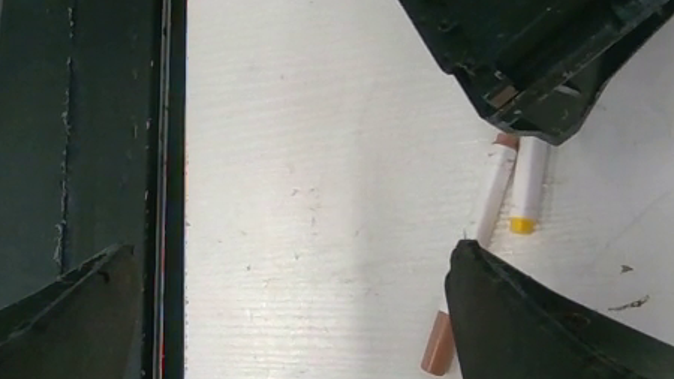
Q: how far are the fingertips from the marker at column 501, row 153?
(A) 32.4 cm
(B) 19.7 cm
B
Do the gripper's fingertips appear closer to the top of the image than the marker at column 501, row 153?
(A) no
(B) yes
A
